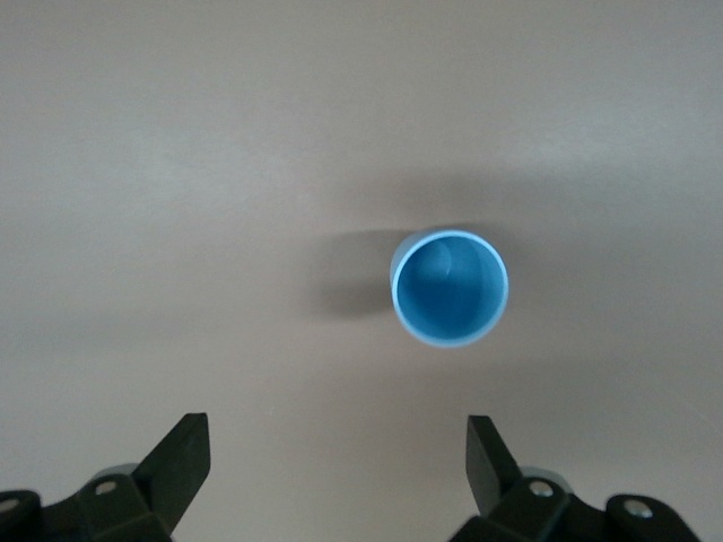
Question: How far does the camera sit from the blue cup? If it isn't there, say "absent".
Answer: The picture puts the blue cup at a depth of 14.9 inches.

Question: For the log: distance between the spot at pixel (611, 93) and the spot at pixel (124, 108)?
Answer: The distance from the spot at pixel (611, 93) to the spot at pixel (124, 108) is 15.9 inches.

